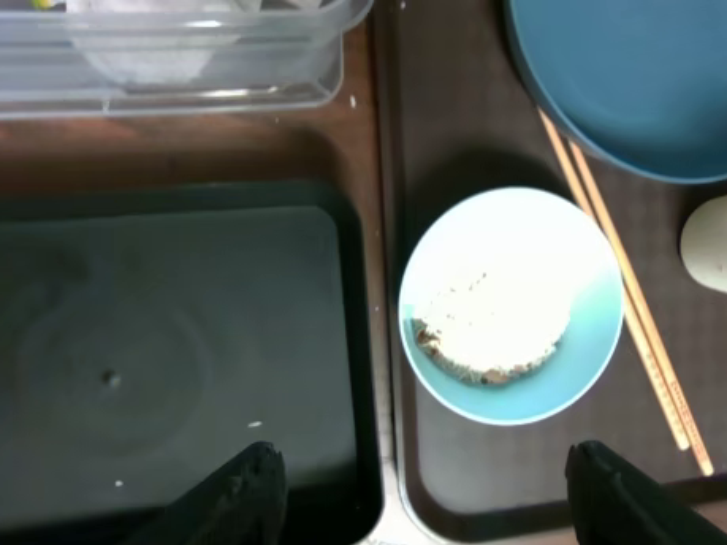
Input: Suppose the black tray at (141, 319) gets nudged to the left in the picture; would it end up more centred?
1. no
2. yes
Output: 1.
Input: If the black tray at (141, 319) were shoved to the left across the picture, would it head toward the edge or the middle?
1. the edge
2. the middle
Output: 1.
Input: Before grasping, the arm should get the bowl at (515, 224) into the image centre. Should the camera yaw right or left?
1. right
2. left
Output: 1.
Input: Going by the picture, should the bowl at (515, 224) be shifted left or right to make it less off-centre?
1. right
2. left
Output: 2.
